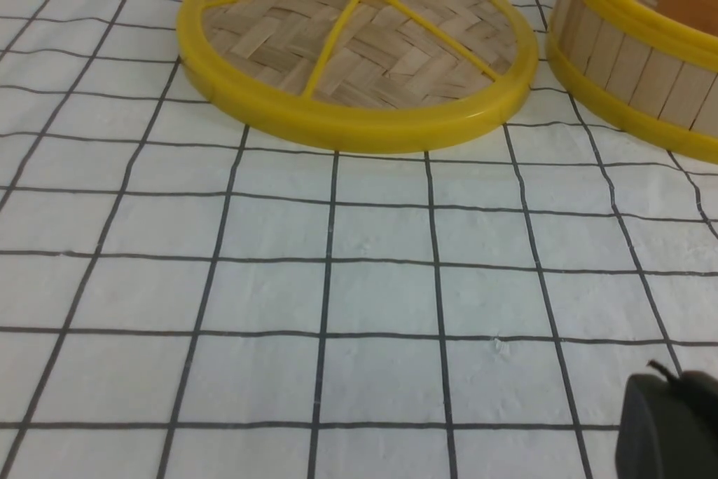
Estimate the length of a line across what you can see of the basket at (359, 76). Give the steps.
True size ≈ 20.4 cm
Edge pixels: (188, 76), (533, 76)
Apparent size = 533 − 188 = 345 px
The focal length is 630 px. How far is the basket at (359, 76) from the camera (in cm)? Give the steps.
Depth = focal length × true size / apparent size = 630 × 20.4 / 345 = 37.3 cm
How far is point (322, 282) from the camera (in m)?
0.279
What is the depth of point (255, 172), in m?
0.324
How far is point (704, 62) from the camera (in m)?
0.343
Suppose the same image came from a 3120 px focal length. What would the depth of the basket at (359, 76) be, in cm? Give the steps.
Depth = focal length × true size / apparent size = 3120 × 20.4 / 345 = 184.5 cm
